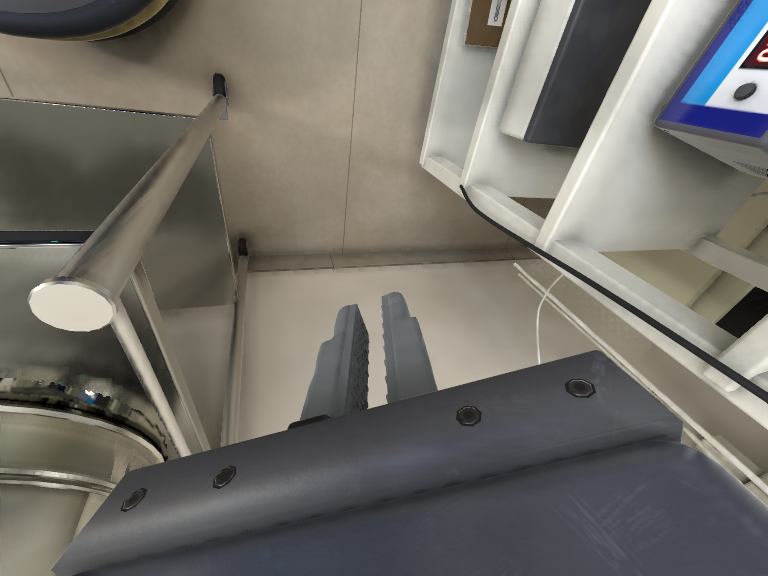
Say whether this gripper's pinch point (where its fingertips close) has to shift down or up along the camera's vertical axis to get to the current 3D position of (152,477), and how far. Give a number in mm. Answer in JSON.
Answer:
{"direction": "down", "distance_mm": 28}

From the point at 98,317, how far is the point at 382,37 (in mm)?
944

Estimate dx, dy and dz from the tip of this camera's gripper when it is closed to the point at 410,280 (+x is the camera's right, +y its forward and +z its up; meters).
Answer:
(0.100, 0.941, 0.041)

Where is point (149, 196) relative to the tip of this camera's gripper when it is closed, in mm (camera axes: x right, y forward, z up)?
(-183, 88, 87)

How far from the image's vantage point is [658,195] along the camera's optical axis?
52.4 cm

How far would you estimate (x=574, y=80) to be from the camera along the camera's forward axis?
539 mm

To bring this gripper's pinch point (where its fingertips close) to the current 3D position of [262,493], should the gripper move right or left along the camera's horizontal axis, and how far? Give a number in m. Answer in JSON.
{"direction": "left", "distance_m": 0.018}

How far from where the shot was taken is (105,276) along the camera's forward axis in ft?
0.545

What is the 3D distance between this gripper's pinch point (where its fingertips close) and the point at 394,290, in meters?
0.878

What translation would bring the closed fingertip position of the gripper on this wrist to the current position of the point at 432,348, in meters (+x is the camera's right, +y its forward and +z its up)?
(0.138, 0.684, -0.152)

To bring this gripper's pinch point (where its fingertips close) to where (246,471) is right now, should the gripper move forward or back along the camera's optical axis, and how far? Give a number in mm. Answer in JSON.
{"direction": "back", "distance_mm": 94}

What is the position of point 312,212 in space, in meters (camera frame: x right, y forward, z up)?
(-0.242, 1.031, 0.255)

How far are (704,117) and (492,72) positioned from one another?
1.212ft

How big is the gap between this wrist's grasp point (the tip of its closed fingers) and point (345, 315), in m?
0.019

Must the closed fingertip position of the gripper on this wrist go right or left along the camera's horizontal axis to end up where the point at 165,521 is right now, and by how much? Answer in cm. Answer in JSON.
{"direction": "left", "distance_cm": 3.6}

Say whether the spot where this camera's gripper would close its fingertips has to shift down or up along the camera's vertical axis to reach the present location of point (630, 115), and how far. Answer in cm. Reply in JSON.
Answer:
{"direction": "up", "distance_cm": 24.6}

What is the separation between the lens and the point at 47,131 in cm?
50.1

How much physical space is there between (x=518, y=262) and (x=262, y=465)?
1423 millimetres

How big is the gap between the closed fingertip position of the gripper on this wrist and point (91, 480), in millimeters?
307

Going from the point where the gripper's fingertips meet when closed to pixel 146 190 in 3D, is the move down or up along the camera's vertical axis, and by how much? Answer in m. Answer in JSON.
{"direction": "up", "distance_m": 0.094}
